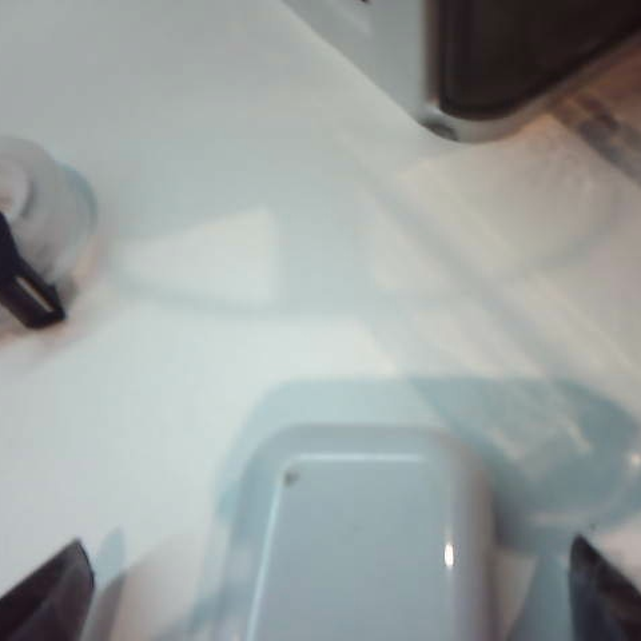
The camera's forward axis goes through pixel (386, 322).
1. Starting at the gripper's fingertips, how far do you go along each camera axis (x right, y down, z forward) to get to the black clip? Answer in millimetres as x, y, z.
(-70, -55, 31)
